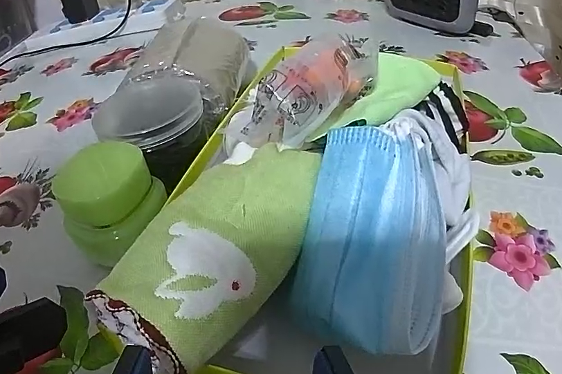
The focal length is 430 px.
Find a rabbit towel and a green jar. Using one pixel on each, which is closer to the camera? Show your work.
Rabbit towel: pixel (221, 246), depth ~ 15.7 cm
Green jar: pixel (106, 190), depth ~ 19.8 cm
Compare the depths: 15.7 < 19.8
Answer: rabbit towel
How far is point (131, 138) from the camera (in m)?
0.230
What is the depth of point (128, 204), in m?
0.206
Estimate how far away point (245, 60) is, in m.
0.334
